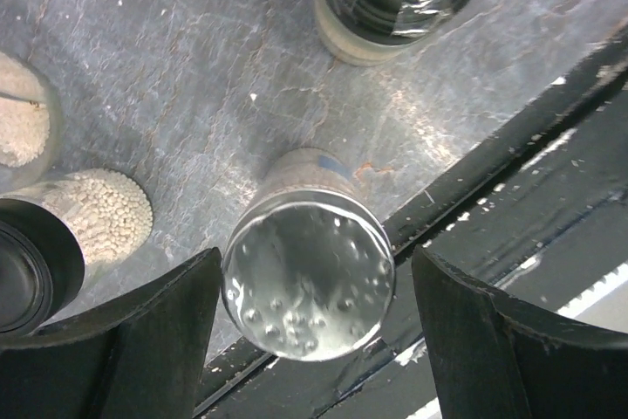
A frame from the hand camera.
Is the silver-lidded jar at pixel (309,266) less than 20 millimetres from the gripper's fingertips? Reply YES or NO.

NO

